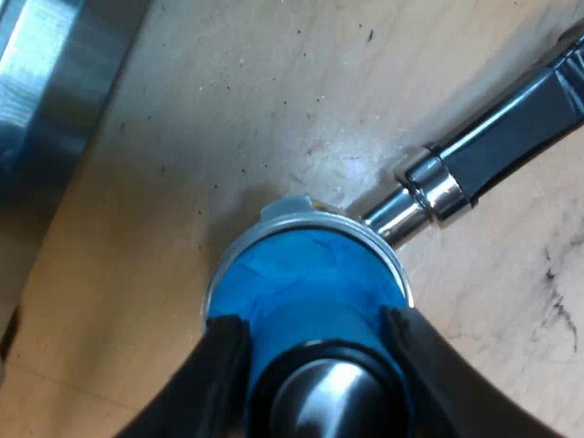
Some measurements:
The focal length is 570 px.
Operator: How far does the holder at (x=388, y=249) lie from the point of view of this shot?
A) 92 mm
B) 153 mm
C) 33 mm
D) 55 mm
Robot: B) 153 mm
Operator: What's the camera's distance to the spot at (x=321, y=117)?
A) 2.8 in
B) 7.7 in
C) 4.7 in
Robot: B) 7.7 in
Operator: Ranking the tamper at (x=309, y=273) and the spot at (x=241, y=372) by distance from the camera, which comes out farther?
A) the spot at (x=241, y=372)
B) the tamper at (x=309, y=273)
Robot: B) the tamper at (x=309, y=273)
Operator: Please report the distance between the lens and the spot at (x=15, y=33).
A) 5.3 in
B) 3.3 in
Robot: A) 5.3 in
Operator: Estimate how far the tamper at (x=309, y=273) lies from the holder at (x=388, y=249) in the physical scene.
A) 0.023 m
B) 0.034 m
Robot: B) 0.034 m
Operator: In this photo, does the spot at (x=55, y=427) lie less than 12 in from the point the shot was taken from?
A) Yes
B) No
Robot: A) Yes
